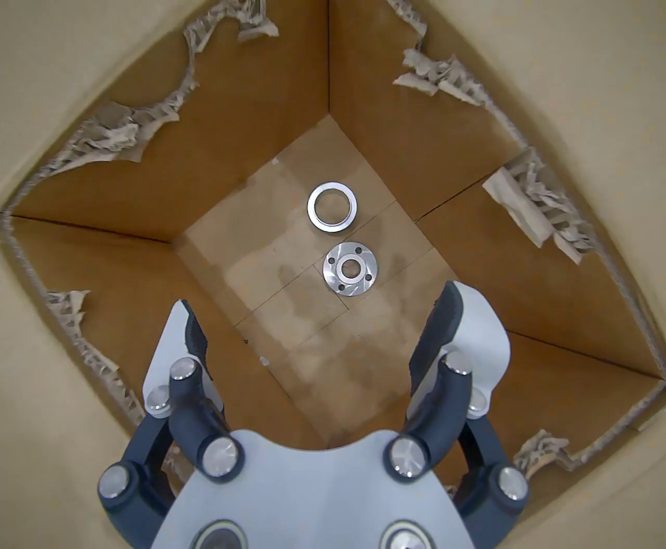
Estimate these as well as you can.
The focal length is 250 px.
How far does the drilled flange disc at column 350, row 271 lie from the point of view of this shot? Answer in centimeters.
27.0
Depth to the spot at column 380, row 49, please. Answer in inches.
5.9
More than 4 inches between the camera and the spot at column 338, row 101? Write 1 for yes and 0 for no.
1
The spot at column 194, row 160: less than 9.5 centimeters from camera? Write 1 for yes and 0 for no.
0
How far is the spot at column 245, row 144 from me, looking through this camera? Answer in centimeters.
22.7
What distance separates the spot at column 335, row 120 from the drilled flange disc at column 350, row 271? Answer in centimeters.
16.7
